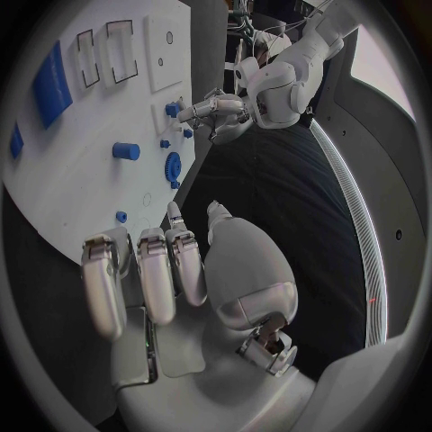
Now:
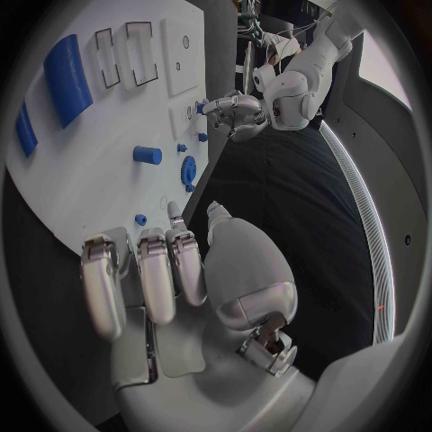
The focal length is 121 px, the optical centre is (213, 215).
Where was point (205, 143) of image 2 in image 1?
[191, 139]
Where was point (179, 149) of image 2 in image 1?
[162, 146]
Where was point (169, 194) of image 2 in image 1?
[153, 191]
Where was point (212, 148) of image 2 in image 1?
[199, 144]
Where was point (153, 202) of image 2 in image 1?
[135, 198]
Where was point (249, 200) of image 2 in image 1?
[238, 196]
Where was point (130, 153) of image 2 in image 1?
[109, 150]
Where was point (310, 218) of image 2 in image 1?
[300, 214]
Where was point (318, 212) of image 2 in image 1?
[307, 208]
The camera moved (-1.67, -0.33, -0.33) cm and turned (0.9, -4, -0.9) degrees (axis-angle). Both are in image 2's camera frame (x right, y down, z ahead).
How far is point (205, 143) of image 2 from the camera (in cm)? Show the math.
Match in image 1: (191, 139)
Lens distortion: too large to triangulate
Estimated depth ≈ 37.6 cm
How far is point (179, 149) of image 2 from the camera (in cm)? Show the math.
Match in image 1: (162, 146)
Lens distortion: too large to triangulate
Estimated depth ≈ 24.1 cm
